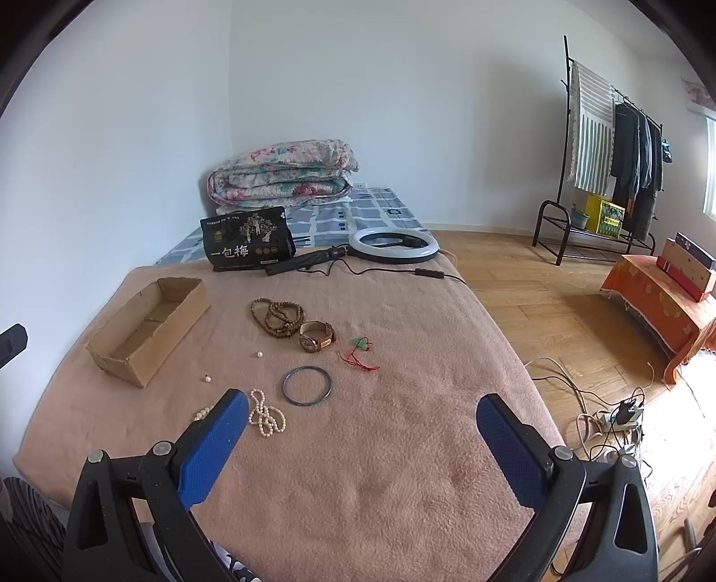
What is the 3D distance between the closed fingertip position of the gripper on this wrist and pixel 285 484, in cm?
21.4

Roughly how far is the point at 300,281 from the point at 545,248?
1.91 metres

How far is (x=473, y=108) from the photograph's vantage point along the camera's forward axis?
136.0 cm

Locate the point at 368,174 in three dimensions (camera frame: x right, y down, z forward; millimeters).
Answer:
(55, -885, 1632)

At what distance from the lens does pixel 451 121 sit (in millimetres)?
1427

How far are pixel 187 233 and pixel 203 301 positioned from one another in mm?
774

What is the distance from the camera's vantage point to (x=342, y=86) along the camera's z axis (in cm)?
128.1

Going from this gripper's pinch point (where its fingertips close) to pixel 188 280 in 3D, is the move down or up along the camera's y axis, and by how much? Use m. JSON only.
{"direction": "up", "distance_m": 0.102}

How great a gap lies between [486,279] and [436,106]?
1173mm

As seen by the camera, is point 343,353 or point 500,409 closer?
point 500,409

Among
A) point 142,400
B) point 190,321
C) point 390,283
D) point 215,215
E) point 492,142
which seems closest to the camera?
point 142,400

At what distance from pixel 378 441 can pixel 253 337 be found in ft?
0.93

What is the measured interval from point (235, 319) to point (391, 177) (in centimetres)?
152.5

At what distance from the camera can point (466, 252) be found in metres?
1.57

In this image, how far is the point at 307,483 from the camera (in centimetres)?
25.5

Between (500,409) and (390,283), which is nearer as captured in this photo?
(500,409)

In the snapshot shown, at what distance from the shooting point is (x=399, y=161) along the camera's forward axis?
1591 mm

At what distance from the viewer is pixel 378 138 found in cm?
149.7

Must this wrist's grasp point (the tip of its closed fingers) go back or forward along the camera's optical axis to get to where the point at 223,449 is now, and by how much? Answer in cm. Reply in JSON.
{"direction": "back", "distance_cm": 4.8}

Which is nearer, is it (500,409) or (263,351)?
(500,409)

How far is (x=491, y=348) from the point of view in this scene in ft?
1.39

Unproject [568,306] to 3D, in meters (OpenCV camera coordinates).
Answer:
(1.038, -0.020, 1.088)

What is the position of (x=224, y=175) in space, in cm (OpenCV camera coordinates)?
(-65.1, -65.1, 109.1)

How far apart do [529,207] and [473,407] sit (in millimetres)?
2089

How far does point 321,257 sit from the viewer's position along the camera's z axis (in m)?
0.68

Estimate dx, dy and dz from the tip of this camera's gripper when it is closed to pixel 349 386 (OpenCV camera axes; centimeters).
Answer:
(-1.5, 6.8, 24.1)

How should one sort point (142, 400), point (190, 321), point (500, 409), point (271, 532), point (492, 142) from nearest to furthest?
point (500, 409)
point (271, 532)
point (142, 400)
point (190, 321)
point (492, 142)
